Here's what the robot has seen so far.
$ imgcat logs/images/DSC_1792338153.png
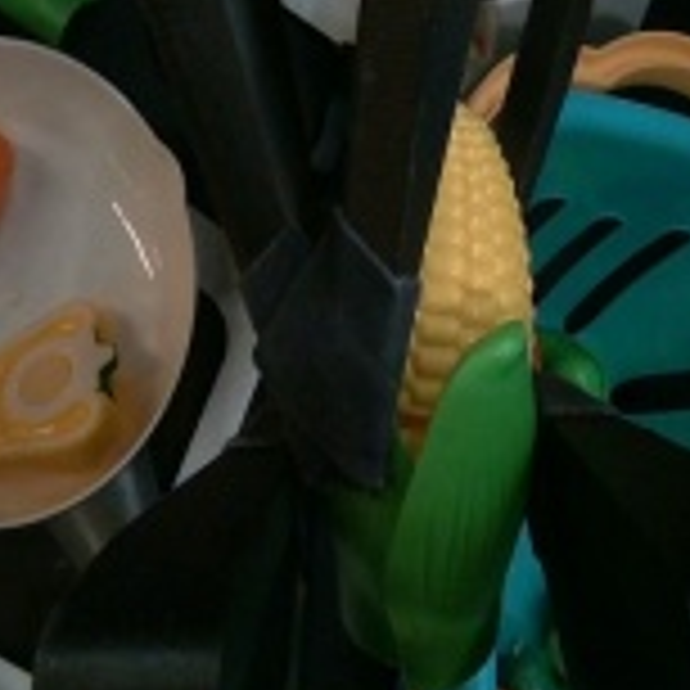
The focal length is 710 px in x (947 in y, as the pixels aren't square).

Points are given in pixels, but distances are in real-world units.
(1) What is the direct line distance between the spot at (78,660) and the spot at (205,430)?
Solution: 7.2 in
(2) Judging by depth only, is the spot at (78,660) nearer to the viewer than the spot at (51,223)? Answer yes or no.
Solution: Yes
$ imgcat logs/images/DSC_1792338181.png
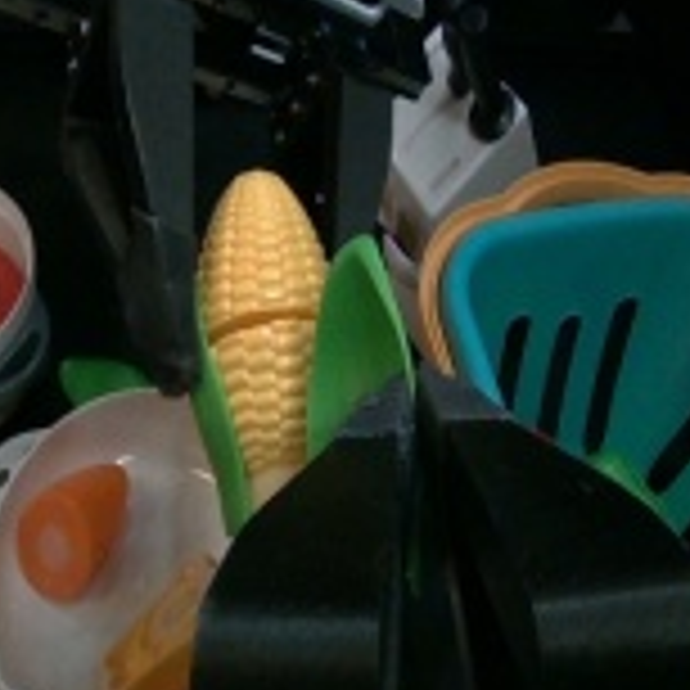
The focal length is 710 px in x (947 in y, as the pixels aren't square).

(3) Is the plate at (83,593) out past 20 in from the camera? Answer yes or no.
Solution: No
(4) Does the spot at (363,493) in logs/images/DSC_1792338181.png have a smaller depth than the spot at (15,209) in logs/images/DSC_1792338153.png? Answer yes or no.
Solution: Yes
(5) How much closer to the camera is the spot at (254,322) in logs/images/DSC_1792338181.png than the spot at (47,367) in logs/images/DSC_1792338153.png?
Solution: 2.3 in
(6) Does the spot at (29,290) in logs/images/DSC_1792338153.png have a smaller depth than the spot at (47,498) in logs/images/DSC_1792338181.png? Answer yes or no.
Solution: Yes
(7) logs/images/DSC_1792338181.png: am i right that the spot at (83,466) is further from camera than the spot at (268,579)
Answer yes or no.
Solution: Yes
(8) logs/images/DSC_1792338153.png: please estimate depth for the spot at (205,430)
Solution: 10.0 in
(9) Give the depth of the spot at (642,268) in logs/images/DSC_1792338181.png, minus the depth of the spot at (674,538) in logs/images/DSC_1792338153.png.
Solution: 9.9 in
